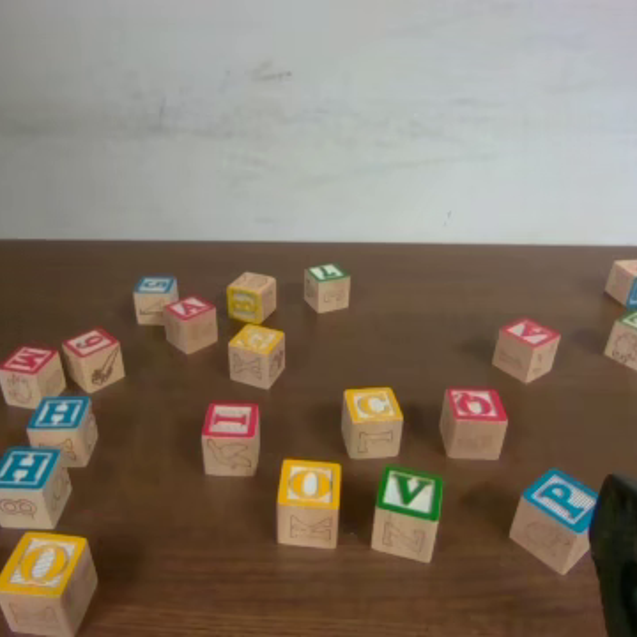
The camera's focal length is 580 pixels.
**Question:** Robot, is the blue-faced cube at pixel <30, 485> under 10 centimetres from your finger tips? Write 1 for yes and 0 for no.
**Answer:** 0

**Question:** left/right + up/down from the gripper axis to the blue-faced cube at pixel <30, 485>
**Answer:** It's 4.7 inches left and 5.0 inches down.

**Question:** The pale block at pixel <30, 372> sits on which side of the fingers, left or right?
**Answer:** Pretty sure it's left.

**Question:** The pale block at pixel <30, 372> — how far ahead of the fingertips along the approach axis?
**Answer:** Roughly 9.7 inches ahead of the tips.

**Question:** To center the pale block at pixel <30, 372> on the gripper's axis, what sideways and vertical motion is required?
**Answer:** You'd move 6.2 inches left and 4.8 inches down.

